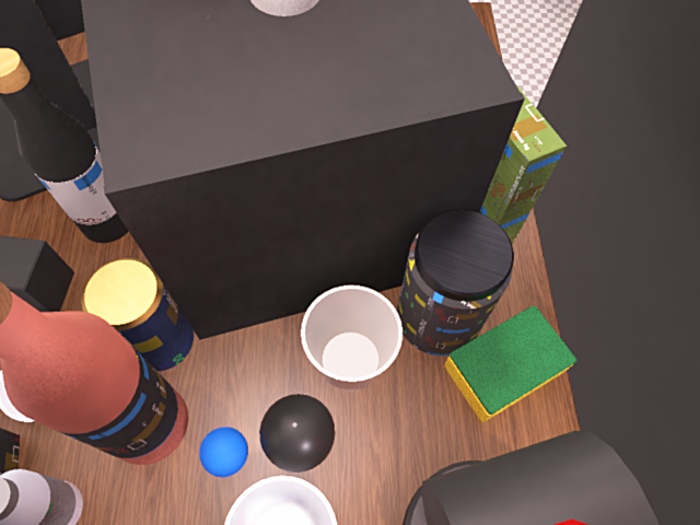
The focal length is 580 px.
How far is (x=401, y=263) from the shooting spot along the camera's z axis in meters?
0.564

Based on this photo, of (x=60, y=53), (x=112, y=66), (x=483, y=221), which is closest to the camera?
(x=112, y=66)

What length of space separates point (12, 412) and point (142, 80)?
34.3cm

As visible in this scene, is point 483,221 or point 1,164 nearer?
point 483,221

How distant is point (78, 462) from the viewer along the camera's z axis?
0.531 metres

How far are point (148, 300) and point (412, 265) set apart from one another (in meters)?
0.219

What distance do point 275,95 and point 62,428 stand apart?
10.24 inches

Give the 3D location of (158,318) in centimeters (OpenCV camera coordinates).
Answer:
(-16.0, 4.7, 48.4)

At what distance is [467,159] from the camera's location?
43.4 cm

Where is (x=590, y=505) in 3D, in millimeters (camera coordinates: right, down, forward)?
(130, 132, 314)

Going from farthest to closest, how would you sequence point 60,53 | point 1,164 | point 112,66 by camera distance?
1. point 1,164
2. point 60,53
3. point 112,66

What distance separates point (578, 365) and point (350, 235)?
55.6 centimetres

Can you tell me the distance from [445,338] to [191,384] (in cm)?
24.9

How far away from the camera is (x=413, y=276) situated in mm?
479

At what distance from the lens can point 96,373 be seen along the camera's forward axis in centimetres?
36.4

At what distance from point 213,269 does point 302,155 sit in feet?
0.475

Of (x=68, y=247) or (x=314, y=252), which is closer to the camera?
(x=314, y=252)

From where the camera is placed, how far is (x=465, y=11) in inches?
16.83

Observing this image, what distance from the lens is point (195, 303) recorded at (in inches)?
20.16

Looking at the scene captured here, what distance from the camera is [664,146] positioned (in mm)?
638

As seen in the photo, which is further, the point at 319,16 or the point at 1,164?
the point at 1,164

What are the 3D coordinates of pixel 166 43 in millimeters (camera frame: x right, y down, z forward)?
(-129, -155, 409)

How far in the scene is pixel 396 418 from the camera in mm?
553
